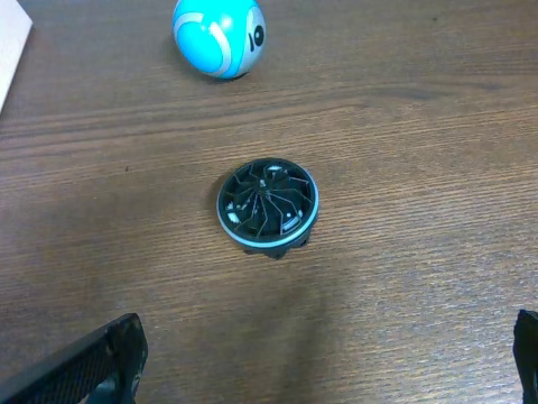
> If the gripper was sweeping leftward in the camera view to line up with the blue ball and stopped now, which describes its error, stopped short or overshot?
stopped short
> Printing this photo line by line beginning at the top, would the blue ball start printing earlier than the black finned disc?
yes
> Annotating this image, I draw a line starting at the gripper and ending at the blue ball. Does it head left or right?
left
